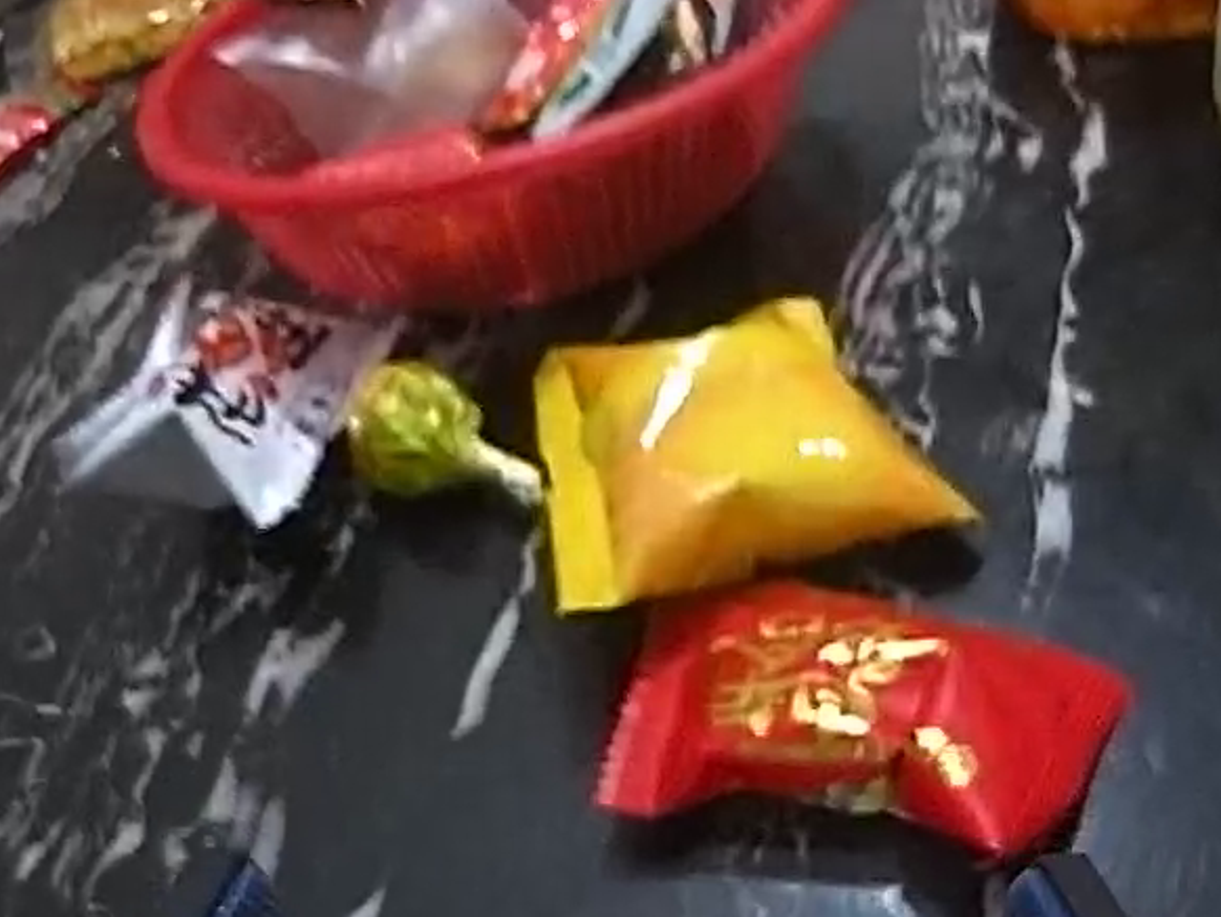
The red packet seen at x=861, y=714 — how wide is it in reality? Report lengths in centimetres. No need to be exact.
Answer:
3 centimetres wide.
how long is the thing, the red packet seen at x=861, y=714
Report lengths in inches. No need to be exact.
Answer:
I'd guess 3 inches.
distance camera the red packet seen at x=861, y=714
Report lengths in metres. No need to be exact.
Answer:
About 0.19 metres from the camera.
